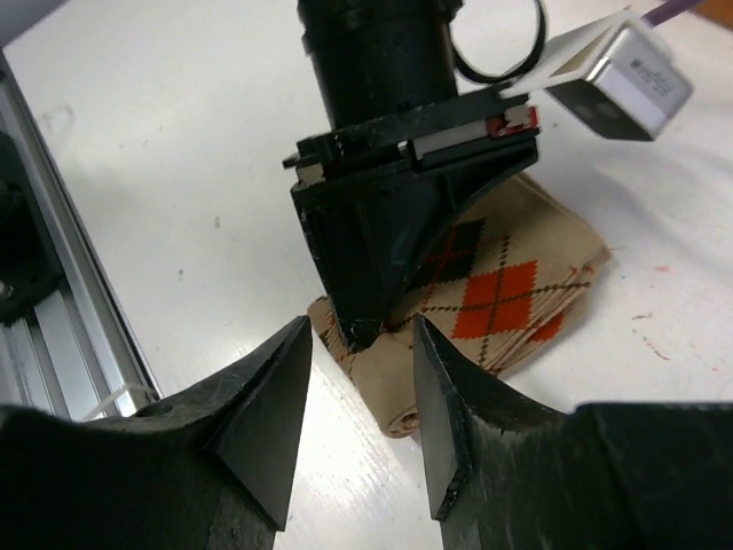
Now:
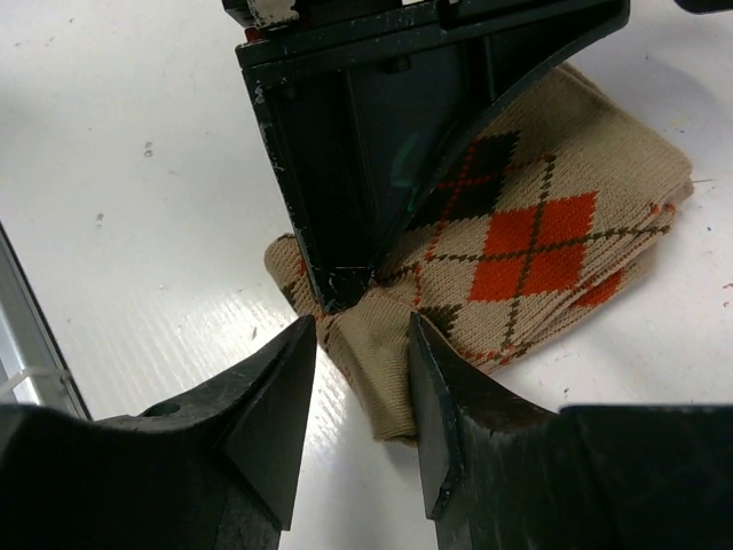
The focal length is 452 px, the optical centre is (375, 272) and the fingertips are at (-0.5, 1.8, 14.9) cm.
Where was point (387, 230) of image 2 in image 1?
[391, 294]
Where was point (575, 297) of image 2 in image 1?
[529, 334]
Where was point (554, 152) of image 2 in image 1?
[509, 233]
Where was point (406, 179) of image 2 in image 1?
[401, 259]
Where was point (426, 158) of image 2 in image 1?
[414, 246]
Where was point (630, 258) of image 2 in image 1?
[564, 305]
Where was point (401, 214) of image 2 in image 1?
[400, 283]
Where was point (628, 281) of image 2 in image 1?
[567, 322]
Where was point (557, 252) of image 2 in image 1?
[513, 303]
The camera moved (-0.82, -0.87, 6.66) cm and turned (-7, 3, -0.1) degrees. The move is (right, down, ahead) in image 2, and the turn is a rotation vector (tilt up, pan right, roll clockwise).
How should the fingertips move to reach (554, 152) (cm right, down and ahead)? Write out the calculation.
In image 1: (509, 233)
Lens distortion: small
Corrected for the turn = (509, 233) rotated by (7, -3, 0.1) degrees = (486, 178)
Disparity in x = 486 - 554 = -68 px
Pixels from centre = 486 - 375 = 111 px
Depth = (focal length * move right - pixels from centre * move ahead) / disparity = (452 * (-0.82) - 111 * 6.66) / (-68) = (-370.64 - 739.26) / (-68) = -1109.9 / (-68) = 16.3 cm
Right of the camera = (x - centre x) * depth / focal length = (554 - 375) * 16.3 / 452 = 6.5 cm
Down from the camera = (y - centre y) * depth / focal length = (152 - 272) * 16.3 / 452 = -4.3 cm
Offset = (right, down, depth) - fingertips = (6.5, -4.3, 16.3) - (-0.5, 1.8, 14.9) = (7.0, -6.1, 1.4) cm
Between the fingers? no
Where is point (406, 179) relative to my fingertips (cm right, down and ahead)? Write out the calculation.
In image 1: (401, 259)
Lens distortion: small
Corrected for the turn = (401, 259) rotated by (7, -3, 0.1) degrees = (378, 203)
Disparity in x = 378 - 406 = -28 px
Pixels from centre = 378 - 375 = 3 px
Depth = (focal length * move right - pixels from centre * move ahead) / disparity = (452 * (-0.82) - 3 * 6.66) / (-28) = (-370.64 - 19.98) / (-28) = -390.62 / (-28) = 14.0 cm
Right of the camera = (x - centre x) * depth / focal length = (406 - 375) * 14.0 / 452 = 1.0 cm
Down from the camera = (y - centre y) * depth / focal length = (179 - 272) * 14.0 / 452 = -2.9 cm
Offset = (right, down, depth) - fingertips = (1.0, -2.9, 14.0) - (-0.5, 1.8, 14.9) = (1.5, -4.7, -0.9) cm
Between the fingers? no
